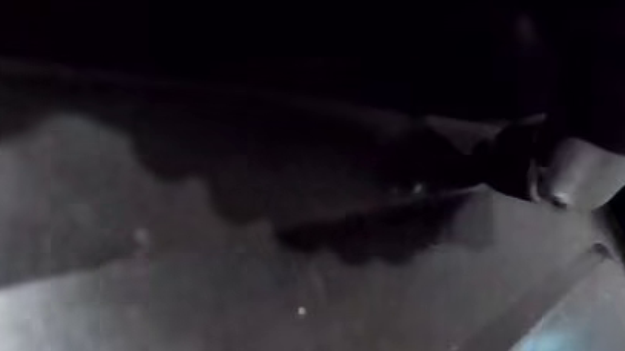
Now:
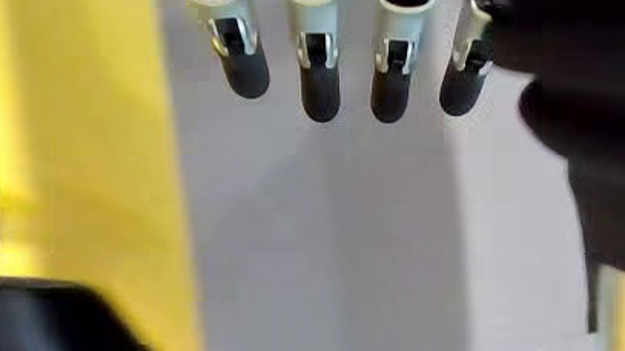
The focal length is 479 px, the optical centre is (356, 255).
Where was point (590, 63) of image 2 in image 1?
on the gripper
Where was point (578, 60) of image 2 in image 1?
on the gripper
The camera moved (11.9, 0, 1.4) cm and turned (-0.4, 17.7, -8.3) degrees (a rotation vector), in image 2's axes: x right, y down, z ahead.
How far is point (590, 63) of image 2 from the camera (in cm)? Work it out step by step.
In image 1: it moves with the camera, so can't triangulate
Estimated depth: about 5.8 cm
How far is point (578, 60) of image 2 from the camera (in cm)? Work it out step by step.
In image 1: it moves with the camera, so can't triangulate
Estimated depth: about 6.0 cm
